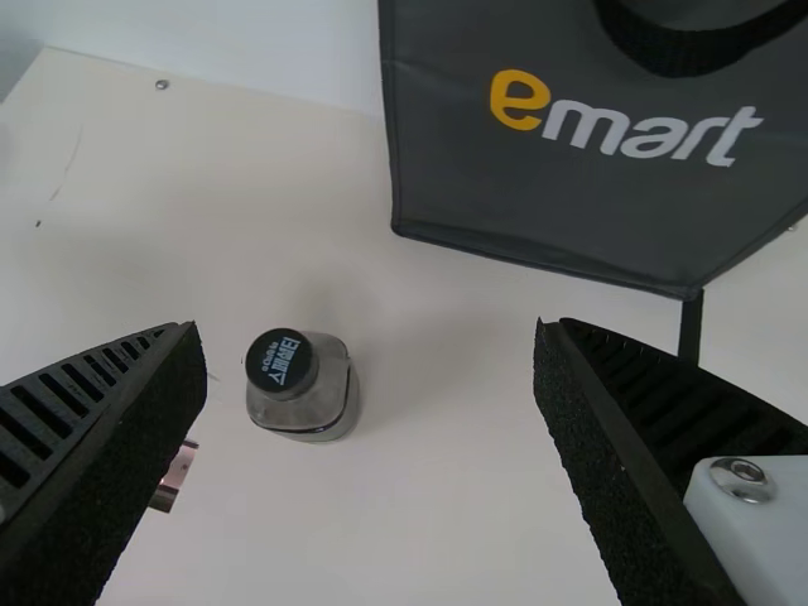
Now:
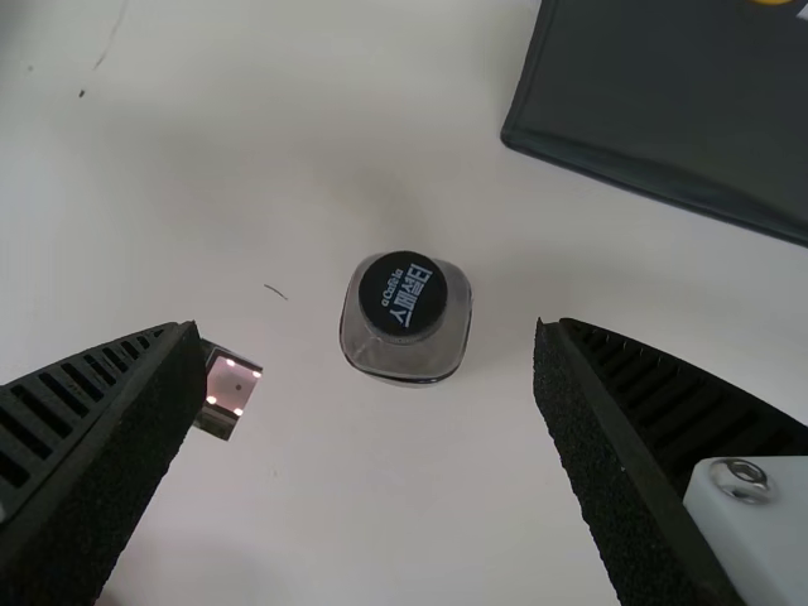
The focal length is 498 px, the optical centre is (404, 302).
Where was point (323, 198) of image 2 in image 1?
[247, 292]
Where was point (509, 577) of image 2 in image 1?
out of view
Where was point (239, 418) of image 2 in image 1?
[178, 492]
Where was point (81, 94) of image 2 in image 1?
[37, 224]
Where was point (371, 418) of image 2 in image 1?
[296, 477]
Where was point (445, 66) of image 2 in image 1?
[344, 174]
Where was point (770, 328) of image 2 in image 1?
hidden
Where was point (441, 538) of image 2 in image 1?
[363, 579]
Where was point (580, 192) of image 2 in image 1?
[461, 265]
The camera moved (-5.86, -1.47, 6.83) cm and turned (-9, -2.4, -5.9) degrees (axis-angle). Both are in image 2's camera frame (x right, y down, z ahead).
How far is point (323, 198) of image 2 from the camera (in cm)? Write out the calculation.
Same point in image 1: (247, 292)
Lens distortion: small
Without the rotation = (247, 292) rotated by (9, 2.4, 5.9) degrees = (273, 198)
Shift in x = 273 - 323 = -50 px
Pixels from centre = 273 - 404 = -131 px
Depth = (focal length * move right - pixels from centre * move ahead) / shift = (498 * (-5.86) - (-131) * 6.83) / (-50) = (-2918.28 - (-894.73)) / (-50) = -2023.55 / (-50) = 40.5 cm
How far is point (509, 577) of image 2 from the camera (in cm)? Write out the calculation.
Same point in image 1: out of view, so can't triangulate
Depth by eye ~ 33.2 cm
